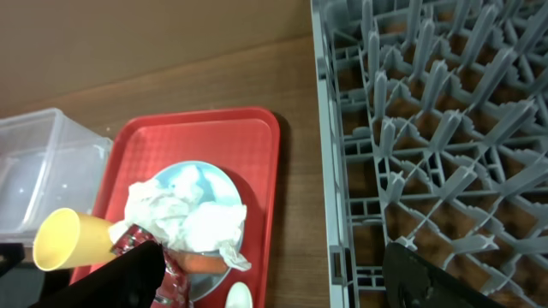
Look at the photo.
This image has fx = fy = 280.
- Up-down offset from the TCP line to the red wrapper, per the wrist camera?
- Down 0.207 meters.
- Up-down offset from the TCP line to the dishwasher rack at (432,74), per the wrist camera?
- Up 0.031 meters.
- How far away is the cup from the hand's fingertips?
- 0.350 meters.
- What's the approach distance from the fingertips to the dishwasher rack?
- 0.202 meters.
- Estimate how far the red tray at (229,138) sits to the left or right of the gripper tips.
- Left 0.065 meters.
- How far do I need to slide sideways to line up with the plate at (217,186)?
- Left 0.075 meters.
- Question for the scene: gripper goes 0.6 meters ahead in its facing direction — is the red tray still beyond it? (yes/no)
- No.
